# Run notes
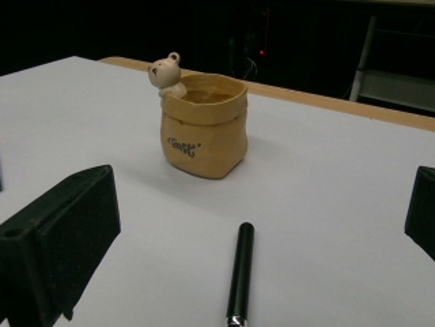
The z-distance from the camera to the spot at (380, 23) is 136.8 centimeters.
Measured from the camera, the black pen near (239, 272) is 18.3 centimeters away.
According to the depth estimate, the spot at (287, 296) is 17.9 centimeters from the camera.
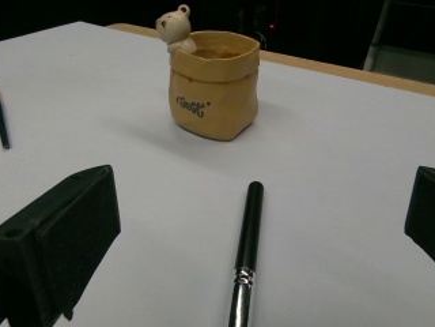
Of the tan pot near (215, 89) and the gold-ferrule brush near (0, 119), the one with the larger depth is the gold-ferrule brush.
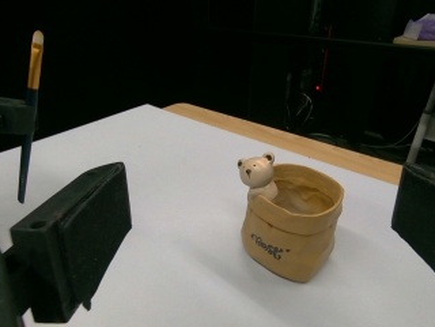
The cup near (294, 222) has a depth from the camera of 21.6 centimeters.
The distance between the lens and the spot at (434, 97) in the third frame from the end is 139.0 centimeters.
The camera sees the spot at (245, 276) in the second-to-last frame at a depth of 15.4 centimeters.
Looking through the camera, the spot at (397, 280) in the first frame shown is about 18.3 centimeters away.
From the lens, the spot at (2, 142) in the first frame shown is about 35.2 centimeters away.
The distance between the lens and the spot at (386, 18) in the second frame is 135.6 centimeters.
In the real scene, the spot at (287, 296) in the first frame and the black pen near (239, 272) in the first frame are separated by 3.3 centimeters, point to point.
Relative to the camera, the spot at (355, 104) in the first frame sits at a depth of 46.0 centimeters.
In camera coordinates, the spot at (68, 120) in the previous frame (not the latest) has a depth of 31.1 centimeters.
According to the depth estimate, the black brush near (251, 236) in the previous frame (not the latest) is 17.5 centimeters from the camera.
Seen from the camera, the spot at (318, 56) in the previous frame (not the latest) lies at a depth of 157.3 centimeters.
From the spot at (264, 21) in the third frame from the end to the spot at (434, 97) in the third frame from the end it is 109.6 centimeters.
